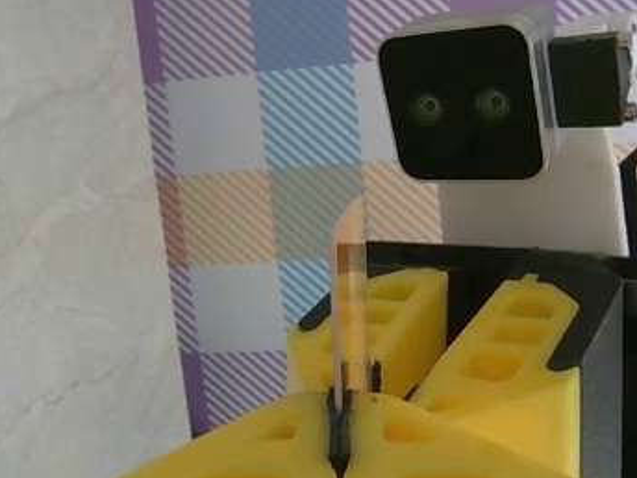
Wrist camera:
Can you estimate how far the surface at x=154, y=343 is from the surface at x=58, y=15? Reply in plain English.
Measured point to point, the surface at x=58, y=15 and the surface at x=154, y=343 are 26.6 cm apart.
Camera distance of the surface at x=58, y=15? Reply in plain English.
The camera depth at the surface at x=58, y=15 is 46.8 cm.
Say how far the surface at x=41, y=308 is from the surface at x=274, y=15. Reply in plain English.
The distance of the surface at x=41, y=308 from the surface at x=274, y=15 is about 33.0 cm.
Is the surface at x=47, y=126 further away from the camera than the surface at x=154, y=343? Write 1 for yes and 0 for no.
0
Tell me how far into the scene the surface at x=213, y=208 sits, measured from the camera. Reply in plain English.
Relative to the camera, the surface at x=213, y=208 sits at a depth of 68.9 cm.
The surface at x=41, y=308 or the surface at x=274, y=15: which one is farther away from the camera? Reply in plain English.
Of the surface at x=41, y=308 and the surface at x=274, y=15, the one farther from the camera is the surface at x=274, y=15.
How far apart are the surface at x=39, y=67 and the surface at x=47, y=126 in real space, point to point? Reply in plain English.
The straight-line distance between the surface at x=39, y=67 and the surface at x=47, y=126 is 3.7 cm.
